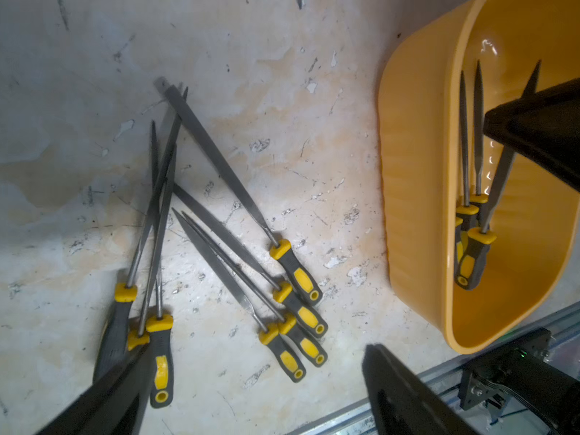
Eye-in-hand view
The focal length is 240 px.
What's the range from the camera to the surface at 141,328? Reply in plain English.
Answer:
Around 147 mm.
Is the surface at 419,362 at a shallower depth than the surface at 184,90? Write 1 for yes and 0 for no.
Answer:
0
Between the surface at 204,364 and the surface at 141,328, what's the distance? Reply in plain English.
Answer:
Around 62 mm, point to point.
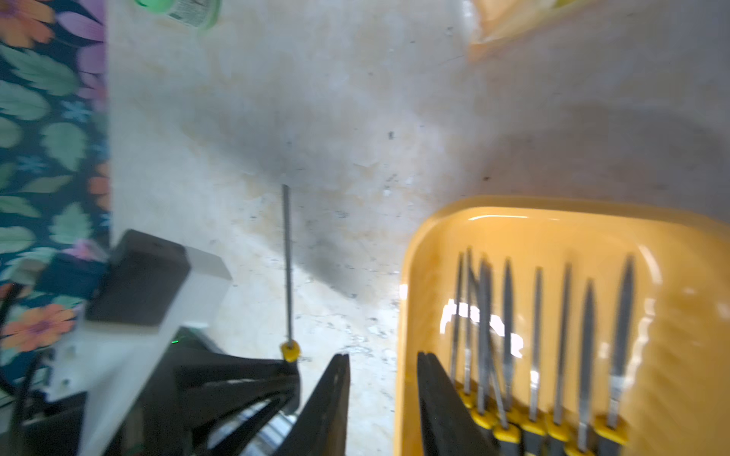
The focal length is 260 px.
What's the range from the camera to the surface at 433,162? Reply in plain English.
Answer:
Around 207 mm.
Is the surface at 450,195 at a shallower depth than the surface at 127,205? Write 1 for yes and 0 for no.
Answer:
1
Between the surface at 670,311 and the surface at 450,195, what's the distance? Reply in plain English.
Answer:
Around 149 mm, point to point.
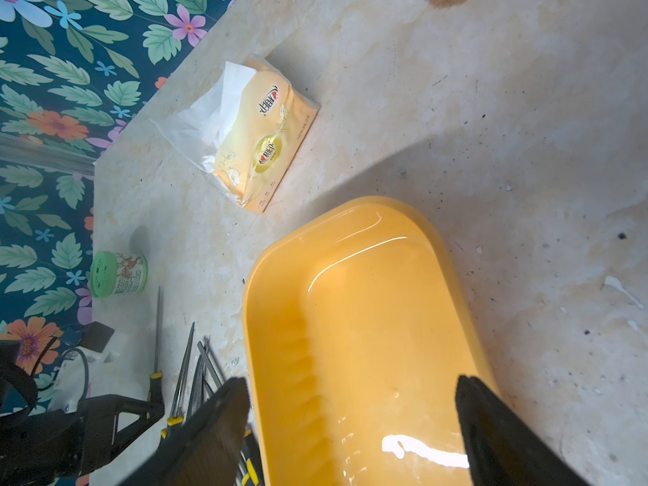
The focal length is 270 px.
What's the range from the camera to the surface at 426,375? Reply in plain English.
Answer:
Around 193 mm.
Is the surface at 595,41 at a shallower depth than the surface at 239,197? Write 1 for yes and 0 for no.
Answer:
1
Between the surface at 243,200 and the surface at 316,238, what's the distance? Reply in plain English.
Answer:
Around 115 mm, point to point.
